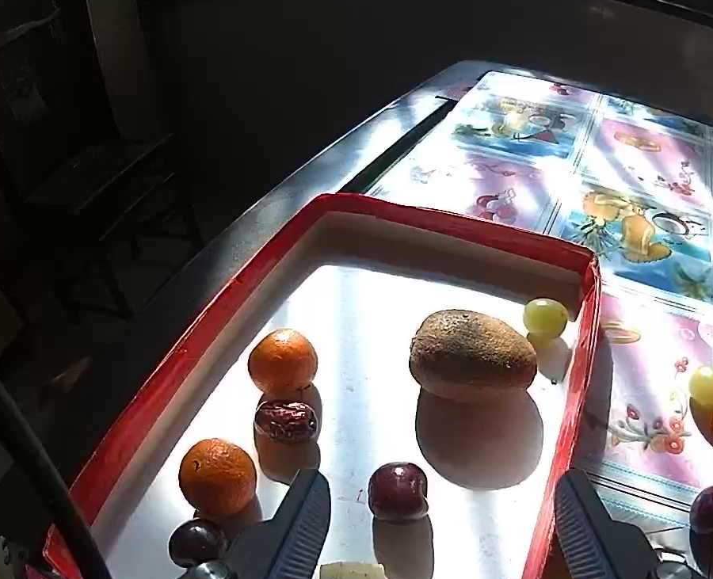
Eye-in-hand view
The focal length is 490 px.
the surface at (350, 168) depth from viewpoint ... 438 mm.
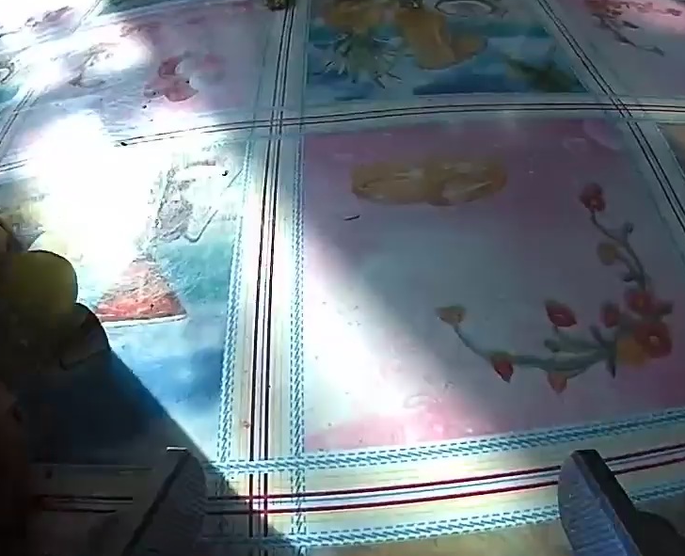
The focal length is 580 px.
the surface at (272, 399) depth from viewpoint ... 152 mm.
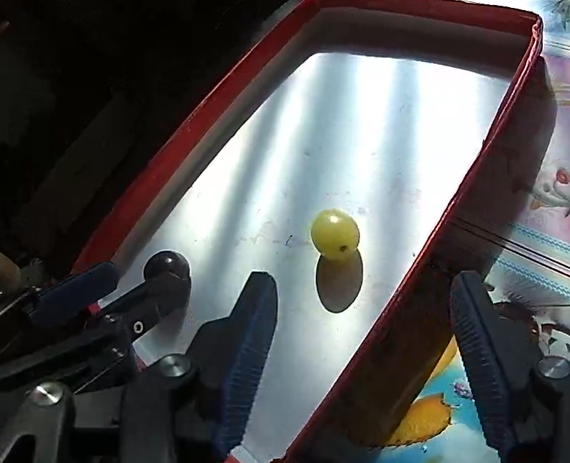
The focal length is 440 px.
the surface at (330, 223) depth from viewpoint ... 215 mm.
